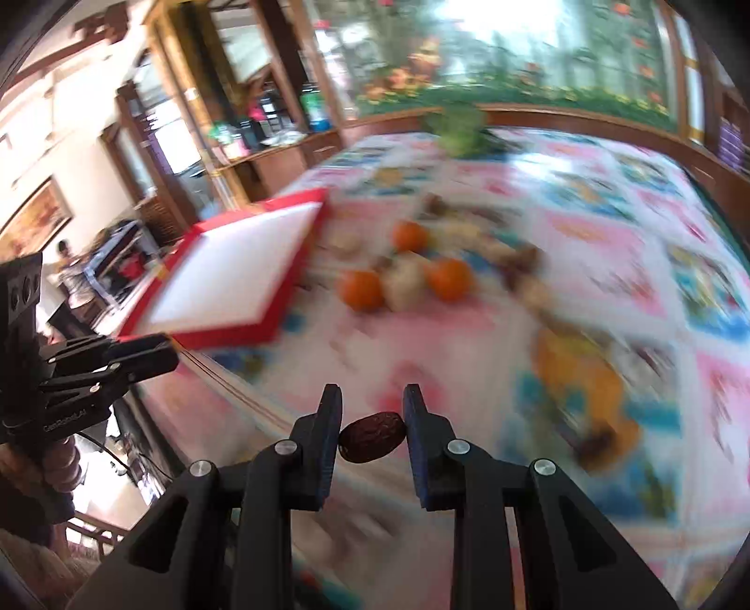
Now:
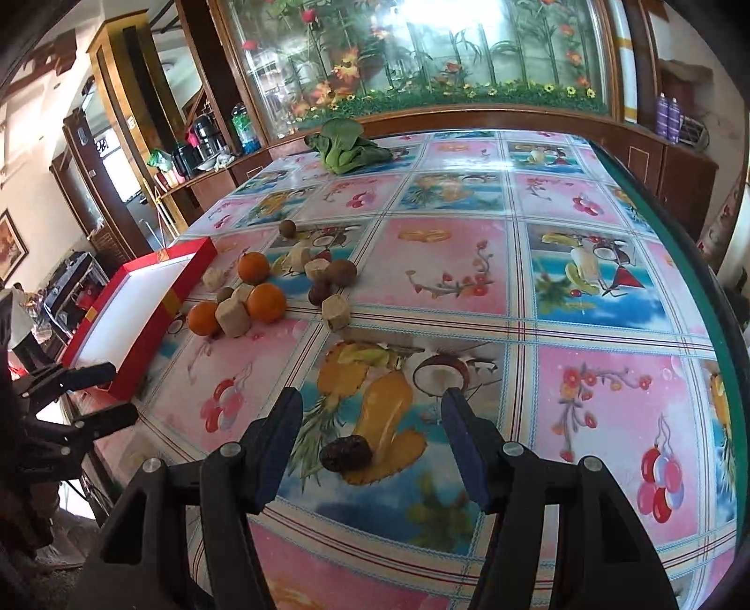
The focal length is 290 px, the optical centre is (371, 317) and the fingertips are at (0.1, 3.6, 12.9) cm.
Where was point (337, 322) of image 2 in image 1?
[538, 308]
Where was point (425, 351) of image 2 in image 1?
[622, 345]
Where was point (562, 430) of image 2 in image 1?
[716, 425]
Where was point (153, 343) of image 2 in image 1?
[278, 309]
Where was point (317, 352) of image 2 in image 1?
[525, 338]
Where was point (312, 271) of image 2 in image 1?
[500, 252]
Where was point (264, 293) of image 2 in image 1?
[452, 266]
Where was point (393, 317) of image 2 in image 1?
[586, 309]
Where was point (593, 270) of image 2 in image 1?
[712, 289]
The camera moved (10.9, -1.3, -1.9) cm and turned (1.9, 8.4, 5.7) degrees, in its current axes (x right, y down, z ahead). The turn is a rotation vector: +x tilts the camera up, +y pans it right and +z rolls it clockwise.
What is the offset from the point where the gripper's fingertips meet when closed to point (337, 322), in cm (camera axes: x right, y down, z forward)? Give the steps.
In image 1: (538, 308)
Lens distortion: too large to triangulate
Estimated depth ≈ 20.1 cm
Right of the camera = (x − centre x) × depth / focal length = (337 − 371) × 20.1 / 290 = -2.4 cm
Down from the camera = (y − centre y) × depth / focal length = (322 − 317) × 20.1 / 290 = 0.3 cm
Offset = (right, down, depth) − fingertips = (-2.4, 0.3, 20.1) − (0.1, 3.6, 12.9) = (-2.5, -3.3, 7.2) cm
Between the fingers? no
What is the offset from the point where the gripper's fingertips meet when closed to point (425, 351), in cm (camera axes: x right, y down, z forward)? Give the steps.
In image 1: (622, 345)
Lens distortion: too large to triangulate
Estimated depth ≈ 17.5 cm
Right of the camera = (x − centre x) × depth / focal length = (425 − 371) × 17.5 / 290 = 3.3 cm
Down from the camera = (y − centre y) × depth / focal length = (351 − 317) × 17.5 / 290 = 2.1 cm
Offset = (right, down, depth) − fingertips = (3.3, 2.1, 17.5) − (0.1, 3.6, 12.9) = (3.2, -1.5, 4.6) cm
Between the fingers? no
